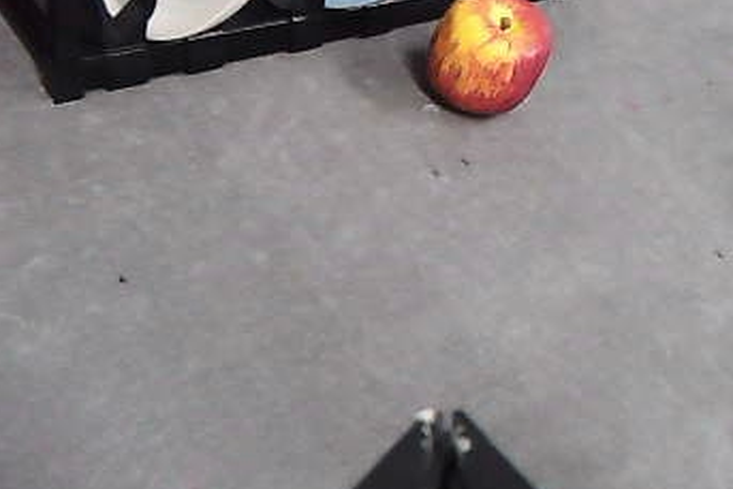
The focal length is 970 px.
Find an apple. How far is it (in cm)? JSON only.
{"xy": [492, 43], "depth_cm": 56.8}
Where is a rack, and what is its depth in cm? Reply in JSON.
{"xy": [88, 50], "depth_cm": 50.4}
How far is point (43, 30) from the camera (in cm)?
49.4
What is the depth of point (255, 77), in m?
0.57
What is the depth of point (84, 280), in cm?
43.8
